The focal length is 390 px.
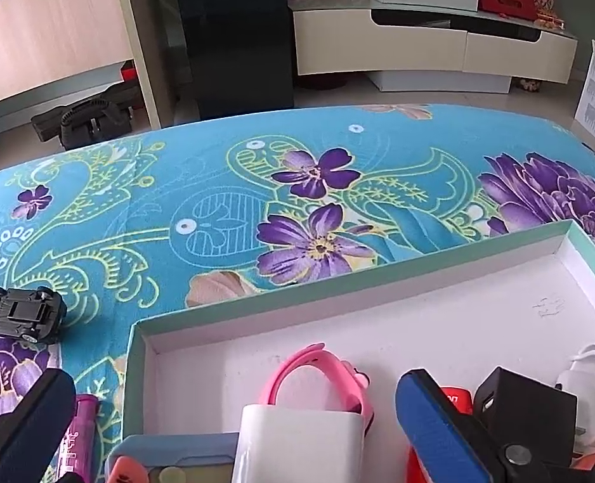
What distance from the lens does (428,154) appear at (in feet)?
1.03

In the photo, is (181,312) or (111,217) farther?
(111,217)

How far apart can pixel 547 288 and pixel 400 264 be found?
116mm

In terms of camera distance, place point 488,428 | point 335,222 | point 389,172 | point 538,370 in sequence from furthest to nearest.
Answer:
point 389,172
point 335,222
point 538,370
point 488,428

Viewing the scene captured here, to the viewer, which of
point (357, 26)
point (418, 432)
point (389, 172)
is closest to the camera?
point (418, 432)

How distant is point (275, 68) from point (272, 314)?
111.2 centimetres

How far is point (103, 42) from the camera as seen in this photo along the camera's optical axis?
1092 mm

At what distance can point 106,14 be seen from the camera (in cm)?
102.2

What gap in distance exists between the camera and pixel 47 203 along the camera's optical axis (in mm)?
280

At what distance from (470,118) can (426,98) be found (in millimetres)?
1131

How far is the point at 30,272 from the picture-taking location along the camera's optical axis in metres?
0.23

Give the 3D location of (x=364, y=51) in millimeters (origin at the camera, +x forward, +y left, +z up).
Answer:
(1181, -243, 633)

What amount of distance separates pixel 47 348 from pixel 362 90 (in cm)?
139.9

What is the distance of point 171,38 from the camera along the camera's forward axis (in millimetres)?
1273

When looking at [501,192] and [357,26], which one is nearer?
[501,192]

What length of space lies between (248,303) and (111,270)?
11.0 cm

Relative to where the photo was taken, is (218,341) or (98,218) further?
(98,218)

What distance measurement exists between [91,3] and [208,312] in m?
1.30

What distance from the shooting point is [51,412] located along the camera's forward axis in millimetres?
79

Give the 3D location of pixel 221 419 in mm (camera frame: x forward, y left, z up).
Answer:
(171, 35, -86)

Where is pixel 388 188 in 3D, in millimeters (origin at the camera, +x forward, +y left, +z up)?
(287, -69, 40)

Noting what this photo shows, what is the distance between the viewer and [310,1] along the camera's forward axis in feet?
3.70

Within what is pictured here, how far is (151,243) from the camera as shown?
252mm
